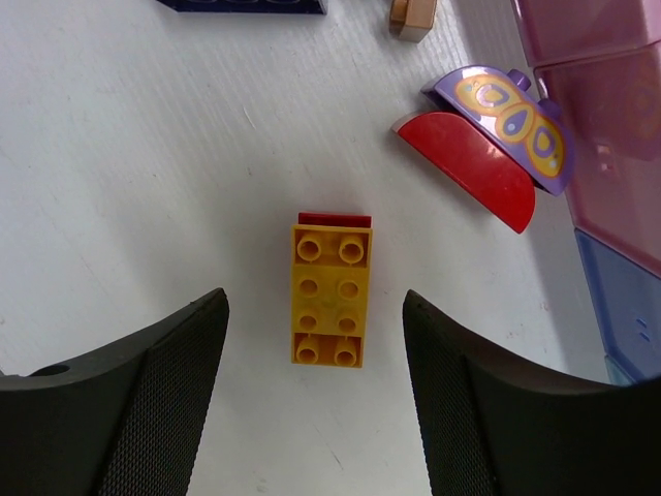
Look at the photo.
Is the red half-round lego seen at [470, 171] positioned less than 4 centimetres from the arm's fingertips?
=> no
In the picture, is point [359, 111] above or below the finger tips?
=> above
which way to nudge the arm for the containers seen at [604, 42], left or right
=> right
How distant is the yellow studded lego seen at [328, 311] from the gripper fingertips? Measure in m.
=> 0.020
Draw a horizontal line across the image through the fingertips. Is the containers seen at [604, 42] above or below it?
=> above
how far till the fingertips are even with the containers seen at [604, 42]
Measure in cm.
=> 3.7
